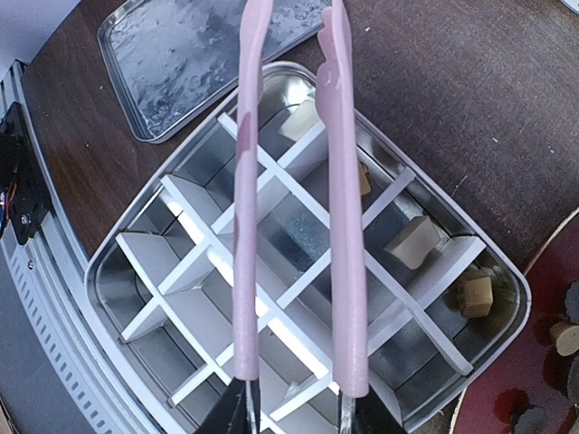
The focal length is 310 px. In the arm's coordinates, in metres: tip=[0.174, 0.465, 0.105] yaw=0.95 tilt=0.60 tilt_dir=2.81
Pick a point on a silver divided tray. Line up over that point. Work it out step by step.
Silver divided tray: pixel (159, 276)
Going straight down, the gripper lands at: (315, 348)
Error right in the image ≈ -0.087 m
Error up in the image ≈ 0.031 m
Image right, in the arm's axes = (cos(yaw), sin(yaw)) = (cos(0.95), sin(0.95)) = (0.582, 0.813)
Image up, in the arm's axes = (-sin(yaw), cos(yaw)) = (-0.813, 0.582)
Move = error right × image right + error up × image up = -0.087 × (0.582, 0.813) + 0.031 × (-0.813, 0.582) = (-0.076, -0.053) m
Target = tip + move = (0.174, 0.465) + (-0.076, -0.053) = (0.098, 0.412) m
Length of the move = √((-0.076)² + (-0.053)²) = 0.093 m
Already lined up (within 0.02 m)? 0.093 ≥ 0.02, so no
